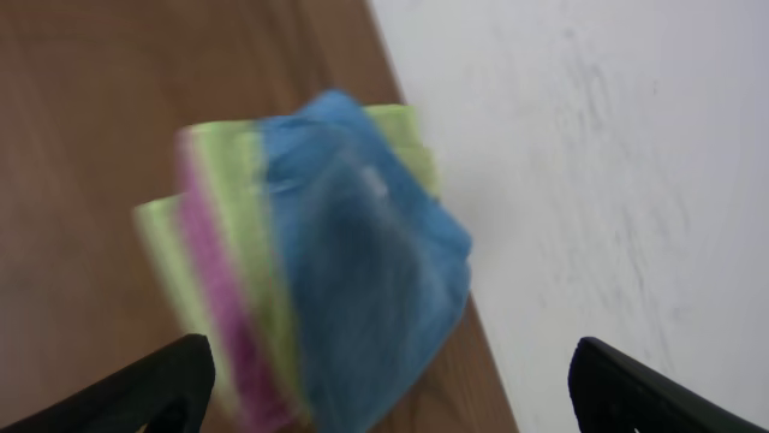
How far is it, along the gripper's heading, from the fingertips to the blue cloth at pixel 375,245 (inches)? 4.5 in
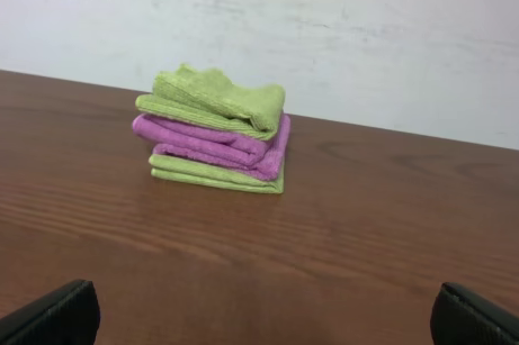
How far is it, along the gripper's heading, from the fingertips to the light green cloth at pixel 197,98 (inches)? 12.3 in
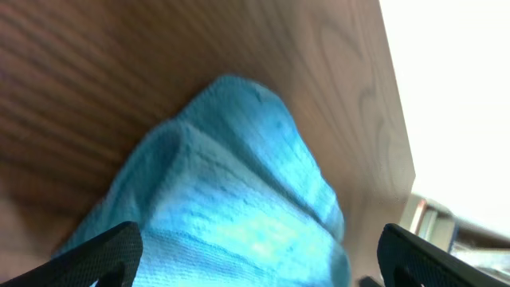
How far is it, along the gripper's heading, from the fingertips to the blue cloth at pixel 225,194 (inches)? 2.0 in
